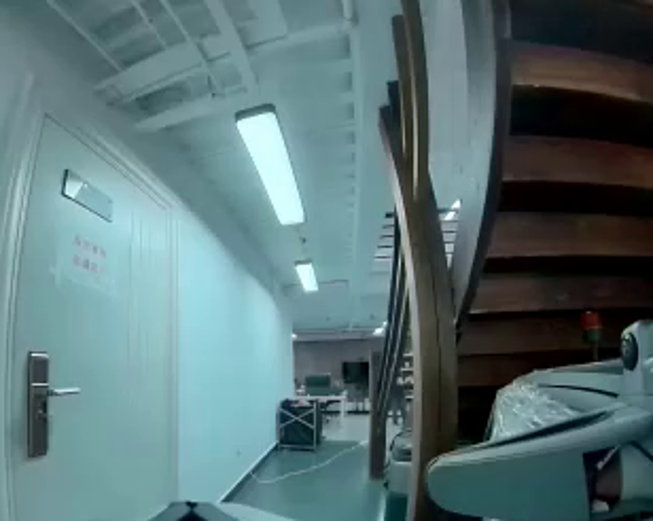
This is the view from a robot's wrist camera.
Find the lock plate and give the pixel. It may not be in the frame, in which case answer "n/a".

(39,407)

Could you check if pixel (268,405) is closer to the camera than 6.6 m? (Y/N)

Y.

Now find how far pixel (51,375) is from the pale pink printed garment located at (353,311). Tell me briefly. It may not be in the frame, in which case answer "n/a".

n/a

